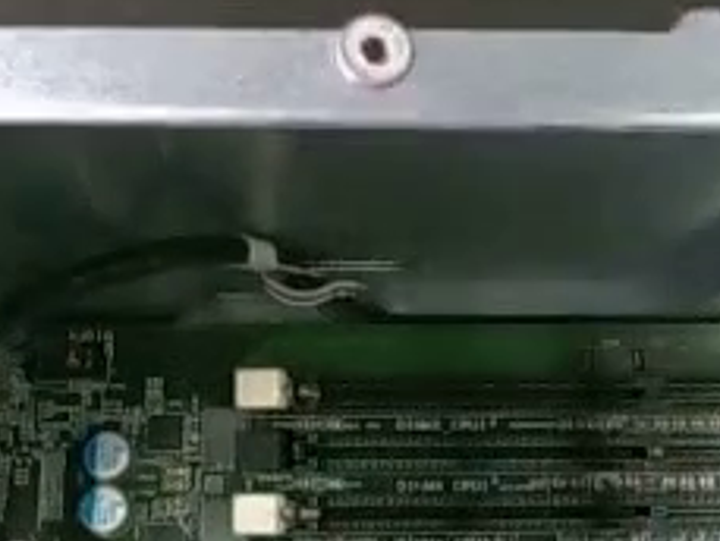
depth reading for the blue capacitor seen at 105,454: 8 inches.
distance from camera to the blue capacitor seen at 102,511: 8 inches.
